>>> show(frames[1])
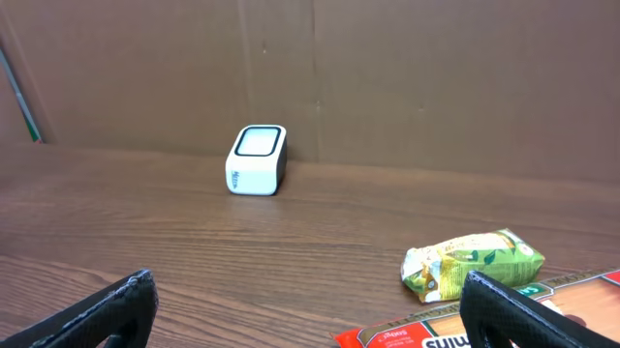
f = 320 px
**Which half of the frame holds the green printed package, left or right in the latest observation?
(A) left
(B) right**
B

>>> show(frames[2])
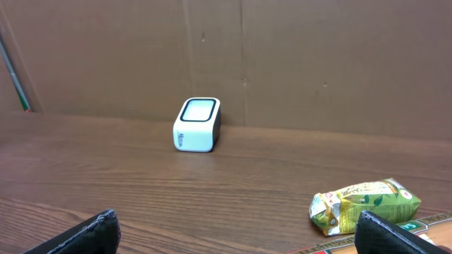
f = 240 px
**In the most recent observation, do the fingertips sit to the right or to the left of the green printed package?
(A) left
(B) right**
A

